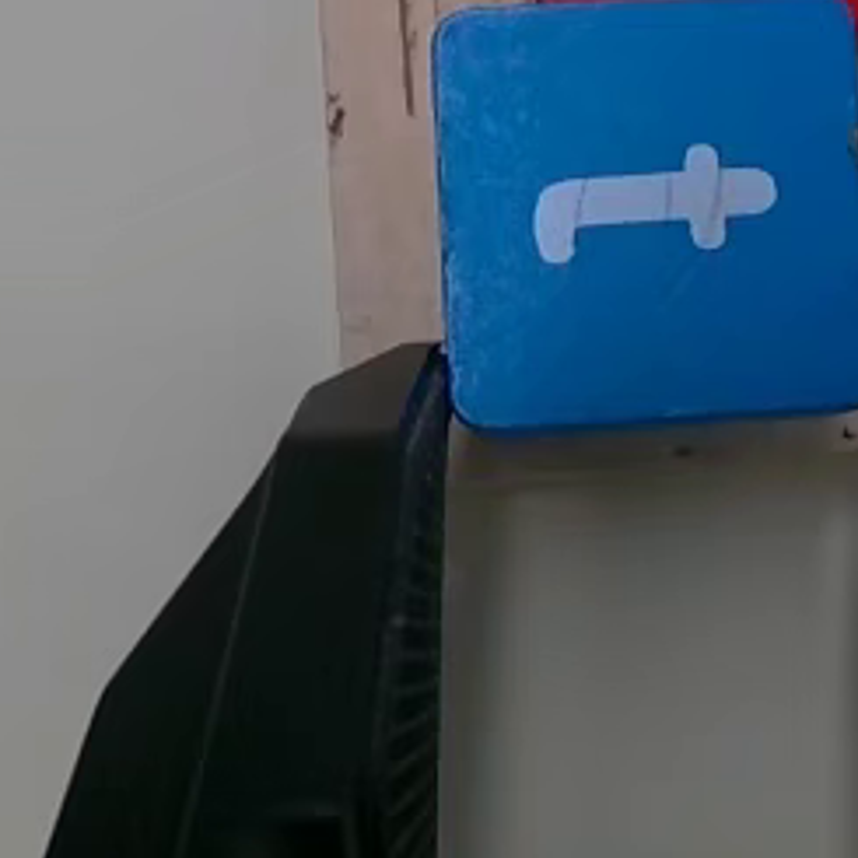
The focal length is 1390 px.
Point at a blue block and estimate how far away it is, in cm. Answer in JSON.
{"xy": [653, 159], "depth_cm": 9.6}
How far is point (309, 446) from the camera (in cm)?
8.0
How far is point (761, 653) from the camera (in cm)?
11.4
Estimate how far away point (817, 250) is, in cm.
9.5
